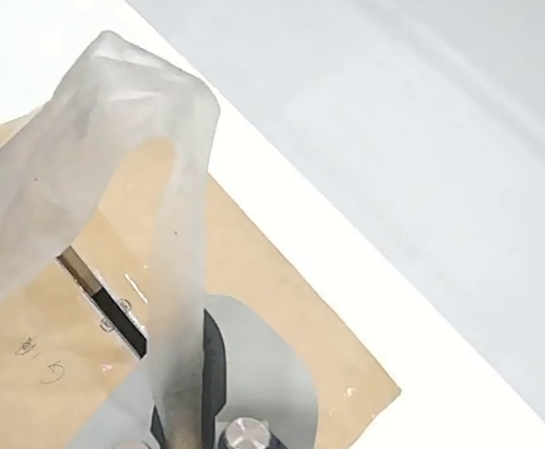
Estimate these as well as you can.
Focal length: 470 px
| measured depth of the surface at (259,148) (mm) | 562 |
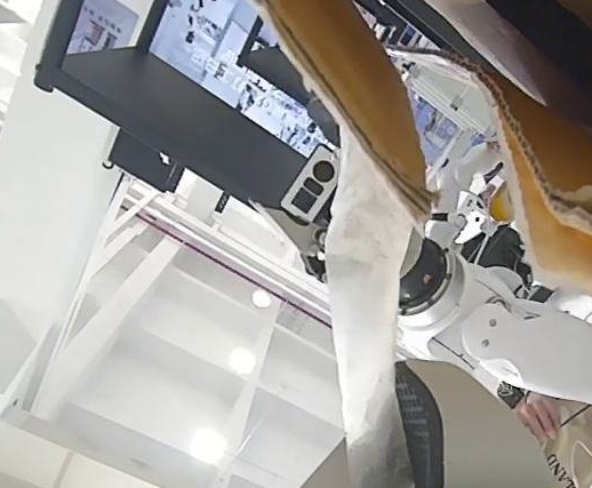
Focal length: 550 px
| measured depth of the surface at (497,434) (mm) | 90 |
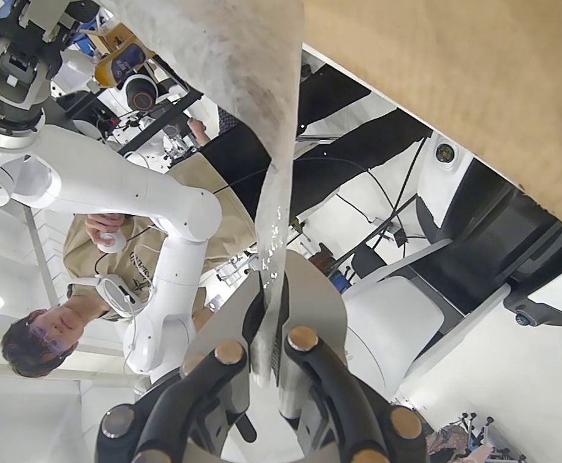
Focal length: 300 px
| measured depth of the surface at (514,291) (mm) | 825 |
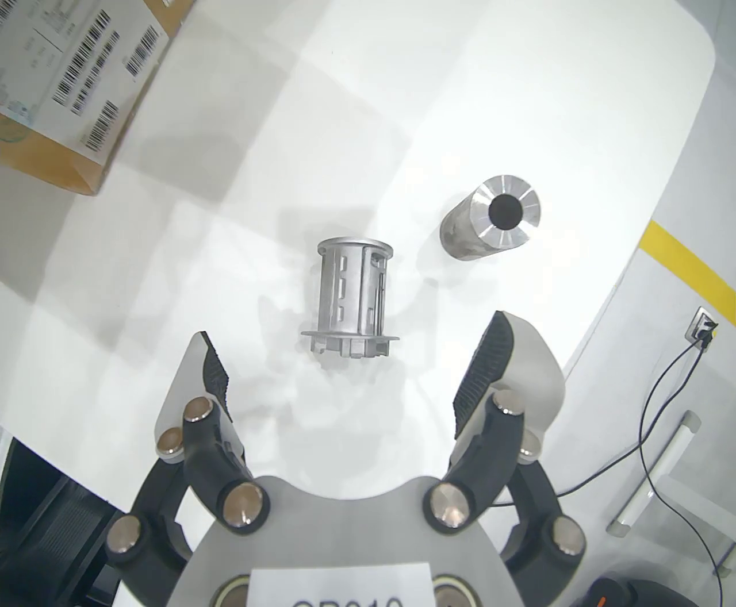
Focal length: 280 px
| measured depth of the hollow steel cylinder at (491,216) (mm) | 139 |
